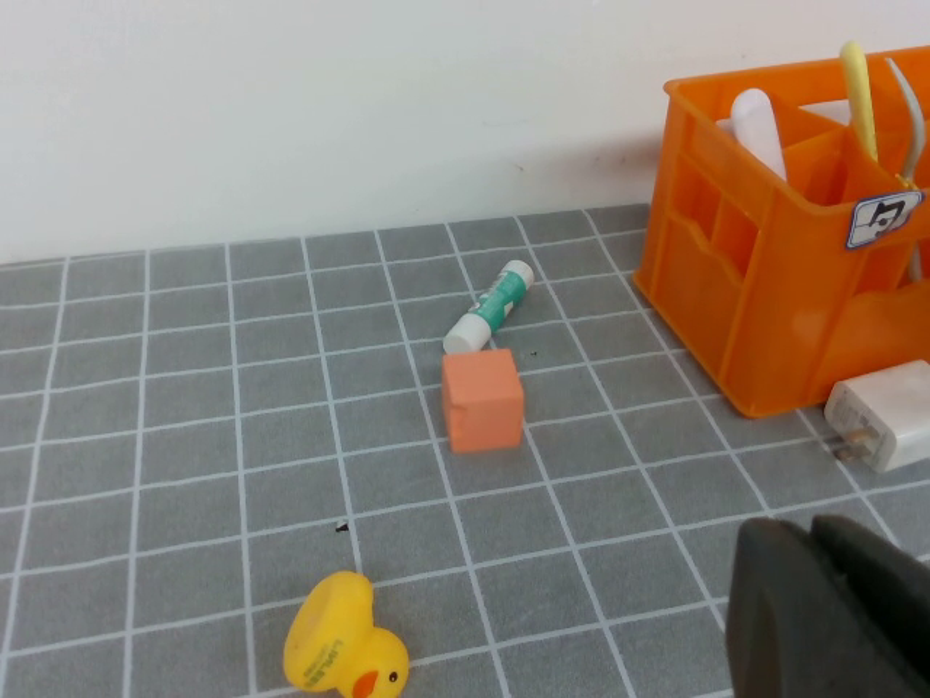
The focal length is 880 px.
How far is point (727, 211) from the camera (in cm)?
46.3
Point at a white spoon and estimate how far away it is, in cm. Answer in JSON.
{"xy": [756, 130], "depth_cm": 43.8}
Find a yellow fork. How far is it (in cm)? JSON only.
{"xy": [858, 87], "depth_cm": 44.4}
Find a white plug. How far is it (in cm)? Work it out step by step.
Pixel: (887, 422)
Edges: (872, 373), (898, 467)
Size in pixels = sqrt((898 - 872)^2 + (467 - 373)^2) = 98 px
True size: about 5.1 cm
Distance from the camera = focal length * true size / size in pixels = 880 * 5.1 / 98 = 45.8 cm
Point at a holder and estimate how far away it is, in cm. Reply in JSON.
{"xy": [756, 291], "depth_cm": 44.5}
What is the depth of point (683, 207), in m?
0.51
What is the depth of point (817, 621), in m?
0.08
